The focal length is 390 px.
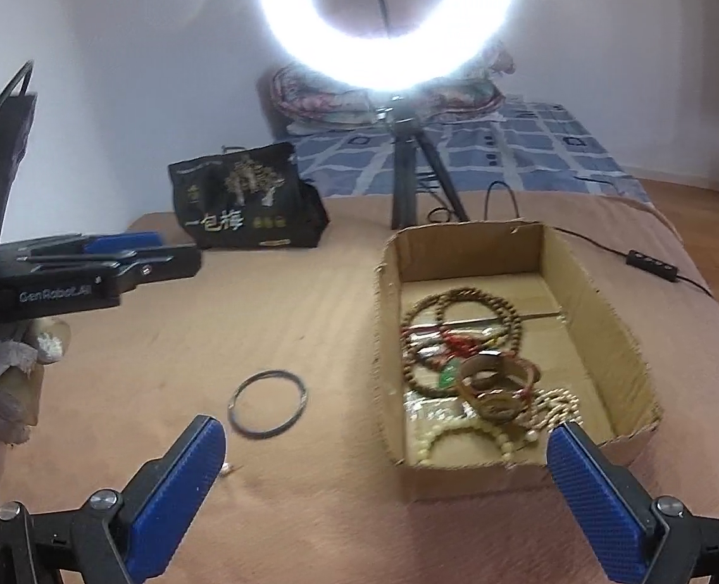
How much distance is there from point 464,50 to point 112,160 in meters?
0.694

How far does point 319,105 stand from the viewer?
112.2 centimetres

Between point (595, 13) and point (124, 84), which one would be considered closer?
point (124, 84)

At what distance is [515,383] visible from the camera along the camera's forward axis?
27.9cm

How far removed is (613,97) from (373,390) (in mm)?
1649

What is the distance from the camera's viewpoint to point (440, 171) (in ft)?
1.406

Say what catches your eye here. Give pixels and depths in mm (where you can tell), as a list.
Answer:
- cardboard box (588,271)
- tripod (411,181): 409 mm
- pale bead bracelet (468,438)
- watch (497,382)

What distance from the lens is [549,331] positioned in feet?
1.045

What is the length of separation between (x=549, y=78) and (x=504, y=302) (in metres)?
1.427

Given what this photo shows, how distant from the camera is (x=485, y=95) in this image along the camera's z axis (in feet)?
3.289

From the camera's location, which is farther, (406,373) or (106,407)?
(106,407)

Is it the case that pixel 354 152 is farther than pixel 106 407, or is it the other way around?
pixel 354 152

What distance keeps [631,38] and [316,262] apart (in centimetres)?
161.3

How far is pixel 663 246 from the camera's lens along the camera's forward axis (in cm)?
40.3

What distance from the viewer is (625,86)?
1.171 m

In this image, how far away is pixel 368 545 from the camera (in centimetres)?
20.4

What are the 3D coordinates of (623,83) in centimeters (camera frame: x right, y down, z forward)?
(107.1, -88.2, 116.8)

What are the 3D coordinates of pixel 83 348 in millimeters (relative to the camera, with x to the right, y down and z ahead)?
(-375, 72, 426)
